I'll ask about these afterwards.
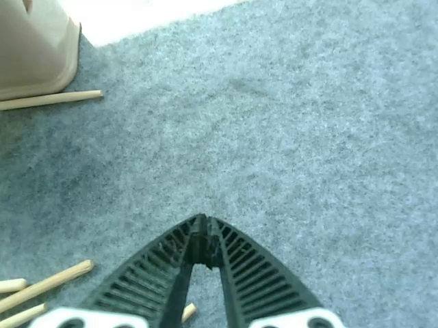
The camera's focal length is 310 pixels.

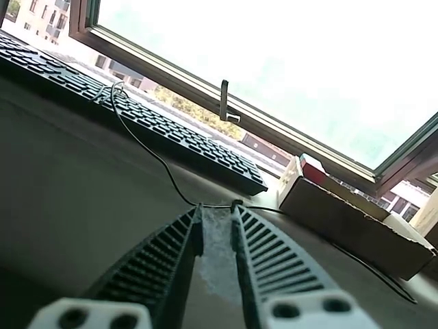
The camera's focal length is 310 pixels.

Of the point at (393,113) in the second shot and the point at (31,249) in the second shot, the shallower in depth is the point at (31,249) in the second shot.
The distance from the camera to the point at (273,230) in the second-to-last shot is 159 mm.
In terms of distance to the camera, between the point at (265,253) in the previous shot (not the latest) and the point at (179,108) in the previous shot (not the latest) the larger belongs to the point at (179,108) in the previous shot (not the latest).
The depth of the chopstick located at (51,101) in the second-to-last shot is 194 mm.
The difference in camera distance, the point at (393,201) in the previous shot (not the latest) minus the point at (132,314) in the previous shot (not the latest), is 82 mm.
